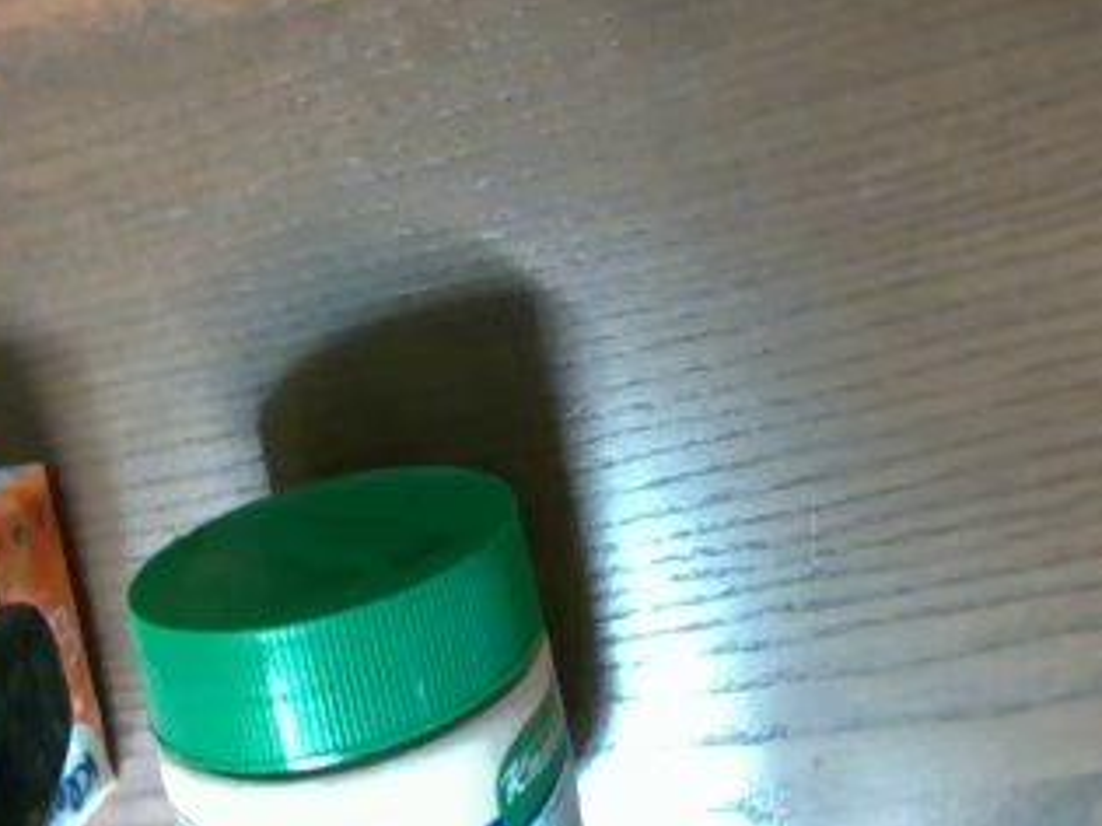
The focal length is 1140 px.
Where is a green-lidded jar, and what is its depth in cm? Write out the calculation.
Pixel: (337, 621)
Edges: (162, 754), (549, 676)
Size in the image = √((549 − 162)² + (754 − 676)²) = 395 px
True size ≈ 6.0 cm
Depth = focal length × true size / size in the image = 1140 × 6.0 / 395 = 17.3 cm
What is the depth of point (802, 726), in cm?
22.8
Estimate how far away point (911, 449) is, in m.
0.22
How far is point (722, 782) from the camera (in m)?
0.23
